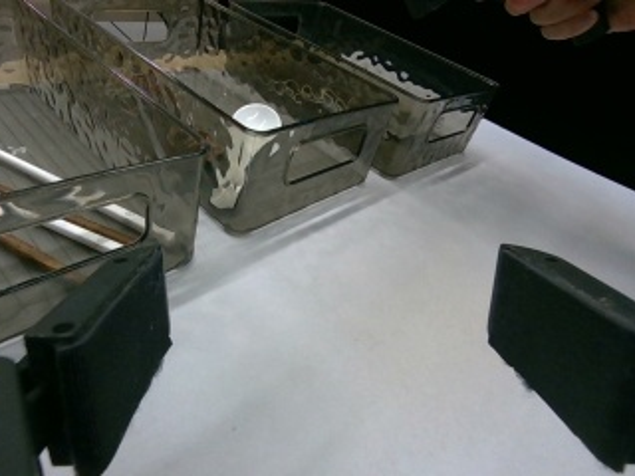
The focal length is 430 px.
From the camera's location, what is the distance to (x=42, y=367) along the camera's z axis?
0.200 feet

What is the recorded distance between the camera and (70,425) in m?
0.063

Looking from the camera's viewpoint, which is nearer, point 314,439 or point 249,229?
point 314,439

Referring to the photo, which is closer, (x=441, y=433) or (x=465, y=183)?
(x=441, y=433)

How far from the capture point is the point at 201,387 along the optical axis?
193mm

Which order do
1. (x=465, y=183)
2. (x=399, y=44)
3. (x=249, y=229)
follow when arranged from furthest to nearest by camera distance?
(x=399, y=44)
(x=465, y=183)
(x=249, y=229)

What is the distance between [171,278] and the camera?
0.239 meters

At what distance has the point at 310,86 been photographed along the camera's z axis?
398 mm

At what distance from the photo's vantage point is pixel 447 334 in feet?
0.859

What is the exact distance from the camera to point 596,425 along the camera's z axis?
0.075 metres

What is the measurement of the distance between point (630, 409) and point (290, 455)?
5.58 inches

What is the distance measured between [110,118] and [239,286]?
5.48 inches

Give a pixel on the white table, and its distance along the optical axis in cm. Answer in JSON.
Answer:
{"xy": [352, 328], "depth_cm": 24.6}

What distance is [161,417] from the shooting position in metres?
0.178

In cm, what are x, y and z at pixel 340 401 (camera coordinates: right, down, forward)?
(1.1, 7.9, 20.7)

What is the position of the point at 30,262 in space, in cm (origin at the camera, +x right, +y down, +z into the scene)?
(-15.1, 1.3, 21.7)

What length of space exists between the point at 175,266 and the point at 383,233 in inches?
6.19

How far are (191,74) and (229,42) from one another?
0.054 meters
